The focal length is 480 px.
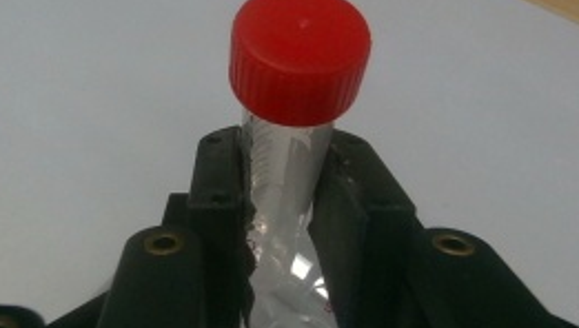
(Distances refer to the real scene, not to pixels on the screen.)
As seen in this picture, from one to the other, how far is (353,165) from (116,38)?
7.57 inches

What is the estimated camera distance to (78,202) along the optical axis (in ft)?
0.612

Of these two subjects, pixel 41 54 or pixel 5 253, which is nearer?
pixel 5 253

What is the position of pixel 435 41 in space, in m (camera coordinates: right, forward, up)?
(0.075, 0.259, 0.065)

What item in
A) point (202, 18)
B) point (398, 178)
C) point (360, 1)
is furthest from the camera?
point (360, 1)

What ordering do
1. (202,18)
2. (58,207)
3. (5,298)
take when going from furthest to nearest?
(202,18) → (58,207) → (5,298)

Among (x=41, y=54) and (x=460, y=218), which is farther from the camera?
(x=41, y=54)

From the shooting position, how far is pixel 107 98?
8.50 inches

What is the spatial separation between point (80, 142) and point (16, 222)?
0.140 ft

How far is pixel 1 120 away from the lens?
0.665 feet

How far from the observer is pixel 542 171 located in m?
0.222

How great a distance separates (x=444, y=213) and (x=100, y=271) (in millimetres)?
137

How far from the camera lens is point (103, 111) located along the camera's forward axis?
21.2cm

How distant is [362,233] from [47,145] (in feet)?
0.559

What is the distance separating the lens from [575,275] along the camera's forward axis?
19.7cm

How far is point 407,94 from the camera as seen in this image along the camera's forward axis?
238 mm

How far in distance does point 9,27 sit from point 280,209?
21.8 cm

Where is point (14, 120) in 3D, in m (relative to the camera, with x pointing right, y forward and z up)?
(-0.124, 0.203, 0.019)

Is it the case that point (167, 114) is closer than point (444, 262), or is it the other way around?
point (444, 262)

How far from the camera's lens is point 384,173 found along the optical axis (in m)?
0.084

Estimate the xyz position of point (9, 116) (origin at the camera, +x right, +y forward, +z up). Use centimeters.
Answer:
(-12.7, 20.5, 2.2)

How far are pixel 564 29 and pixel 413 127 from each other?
117 mm

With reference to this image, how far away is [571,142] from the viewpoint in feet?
0.762
